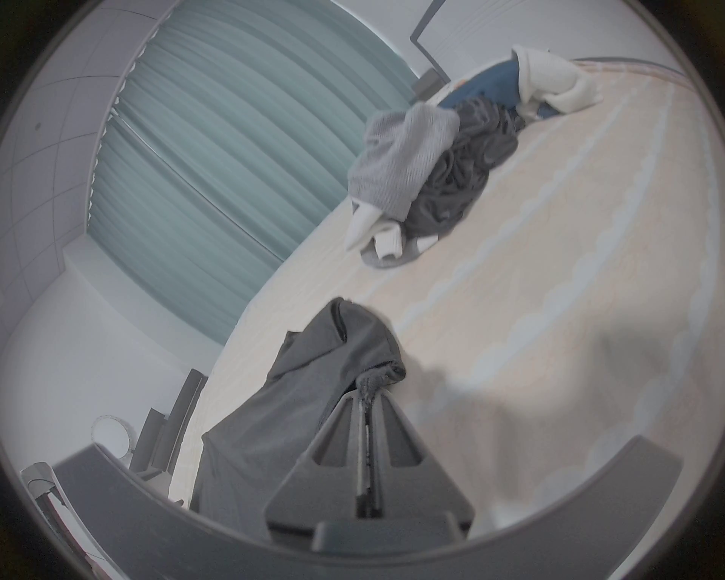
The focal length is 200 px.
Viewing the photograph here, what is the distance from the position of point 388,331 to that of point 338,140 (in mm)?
1454

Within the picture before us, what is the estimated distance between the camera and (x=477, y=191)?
0.626 ft

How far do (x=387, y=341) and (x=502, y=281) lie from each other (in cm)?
9.6

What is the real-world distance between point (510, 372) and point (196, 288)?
8.086 ft

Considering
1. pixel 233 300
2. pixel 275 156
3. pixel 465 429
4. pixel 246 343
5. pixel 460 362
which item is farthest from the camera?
pixel 233 300

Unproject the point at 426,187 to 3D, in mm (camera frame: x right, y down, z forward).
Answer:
(62, -99, 172)

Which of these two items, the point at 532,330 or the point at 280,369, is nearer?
the point at 532,330

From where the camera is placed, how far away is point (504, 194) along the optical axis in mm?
163

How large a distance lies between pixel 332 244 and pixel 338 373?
425mm

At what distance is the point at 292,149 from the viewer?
1140 millimetres

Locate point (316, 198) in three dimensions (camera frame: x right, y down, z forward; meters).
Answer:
(-0.338, -0.678, 1.354)

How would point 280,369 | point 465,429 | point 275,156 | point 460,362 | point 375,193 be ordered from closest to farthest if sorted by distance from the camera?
point 465,429 < point 460,362 < point 375,193 < point 280,369 < point 275,156

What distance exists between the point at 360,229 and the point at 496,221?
5.56 inches

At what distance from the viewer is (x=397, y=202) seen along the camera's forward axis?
0.169 m

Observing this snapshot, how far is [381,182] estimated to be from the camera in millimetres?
165

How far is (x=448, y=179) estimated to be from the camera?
0.190 metres

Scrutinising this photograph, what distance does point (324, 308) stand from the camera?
224 millimetres

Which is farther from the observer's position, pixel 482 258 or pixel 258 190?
pixel 258 190

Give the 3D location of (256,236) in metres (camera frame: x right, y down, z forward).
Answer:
(-0.880, -0.448, 1.482)

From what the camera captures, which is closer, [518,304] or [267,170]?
[518,304]

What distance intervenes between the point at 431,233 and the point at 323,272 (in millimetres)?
280

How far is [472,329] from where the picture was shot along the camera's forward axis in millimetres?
119

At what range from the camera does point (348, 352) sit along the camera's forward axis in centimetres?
16.7
